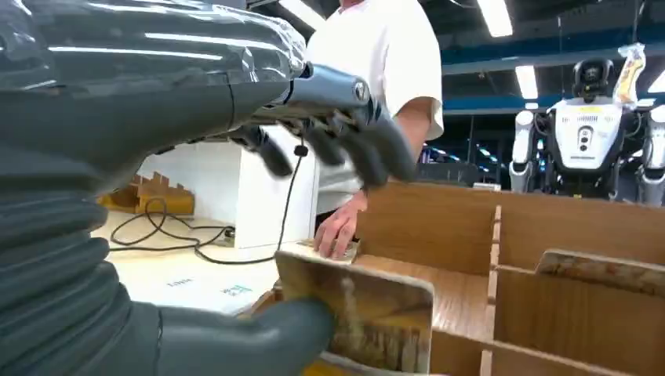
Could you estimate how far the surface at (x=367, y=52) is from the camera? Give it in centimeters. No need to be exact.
Around 81 cm.
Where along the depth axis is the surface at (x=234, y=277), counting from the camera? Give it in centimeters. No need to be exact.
Around 43 cm.
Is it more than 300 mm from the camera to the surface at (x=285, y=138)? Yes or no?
Yes.
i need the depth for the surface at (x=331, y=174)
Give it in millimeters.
Around 791 mm.
